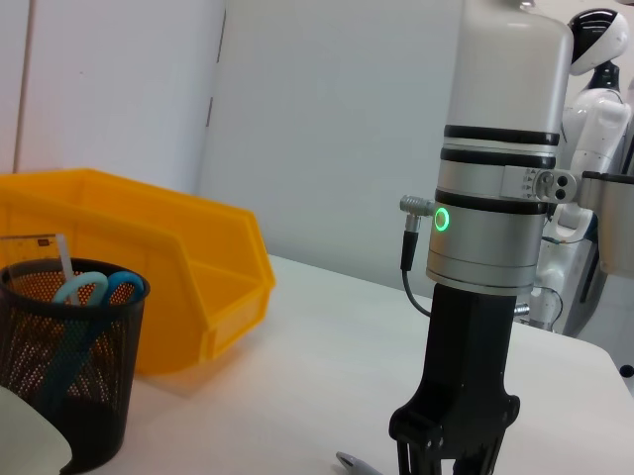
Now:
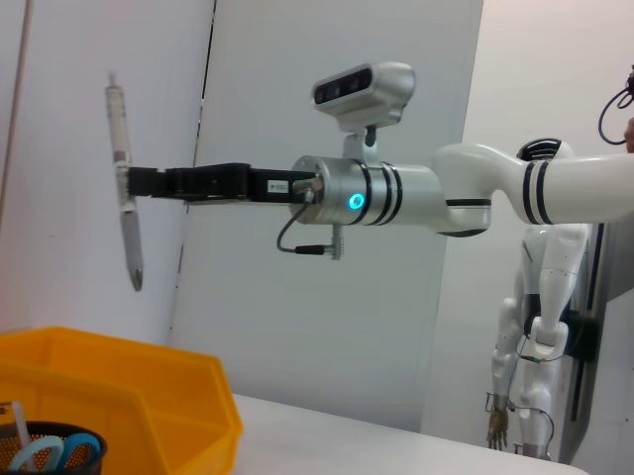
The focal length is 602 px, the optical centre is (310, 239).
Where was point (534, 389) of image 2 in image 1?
[549, 269]
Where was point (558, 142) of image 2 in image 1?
[613, 13]
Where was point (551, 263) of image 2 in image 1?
[586, 145]
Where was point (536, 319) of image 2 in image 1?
[561, 201]
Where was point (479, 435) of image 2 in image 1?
hidden
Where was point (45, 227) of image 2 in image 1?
[73, 61]
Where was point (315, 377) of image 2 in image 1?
[341, 241]
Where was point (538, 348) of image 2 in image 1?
[559, 230]
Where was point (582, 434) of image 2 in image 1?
[589, 315]
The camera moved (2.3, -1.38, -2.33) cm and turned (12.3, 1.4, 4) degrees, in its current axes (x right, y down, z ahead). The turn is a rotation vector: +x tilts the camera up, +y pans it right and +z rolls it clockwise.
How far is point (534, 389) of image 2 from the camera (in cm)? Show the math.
Same point in image 1: (549, 269)
Lens distortion: small
Without the rotation = (549, 269) rotated by (-12.3, -1.4, -4) degrees = (545, 384)
Parallax in x = 545 - 534 = 11 px
Pixels from centre = 545 - 310 = 235 px
Depth = (focal length × move right - pixels from centre × move ahead) / parallax = (602 × 2.3 - 235 × (-2.33)) / 11 = (1384.6 - (-547.55)) / 11 = 1932.15 / 11 = 175.7 cm
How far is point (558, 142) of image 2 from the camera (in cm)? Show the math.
Same point in image 1: (613, 13)
Lens distortion: small
Without the rotation = (613, 13) rotated by (-12.3, -1.4, -4) degrees = (567, 135)
Parallax in x = 567 - 558 = 9 px, too small to triangulate
Depth ≈ 203.5 cm
